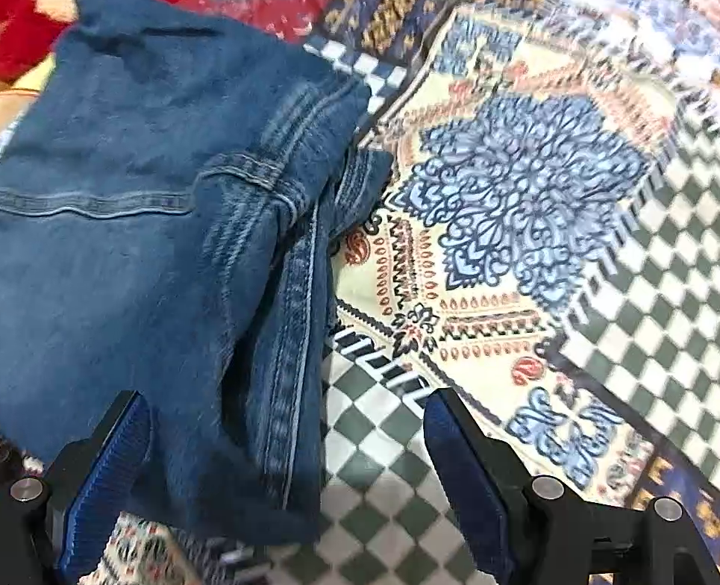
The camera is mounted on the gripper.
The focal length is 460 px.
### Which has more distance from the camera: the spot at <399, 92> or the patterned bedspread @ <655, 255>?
the spot at <399, 92>

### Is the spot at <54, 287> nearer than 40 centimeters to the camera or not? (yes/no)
yes

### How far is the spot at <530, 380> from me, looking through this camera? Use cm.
approximately 18.8 centimeters

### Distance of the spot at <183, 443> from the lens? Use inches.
approximately 4.9 inches

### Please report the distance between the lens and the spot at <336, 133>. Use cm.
approximately 19.0 centimeters

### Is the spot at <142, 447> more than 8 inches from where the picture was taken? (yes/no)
no

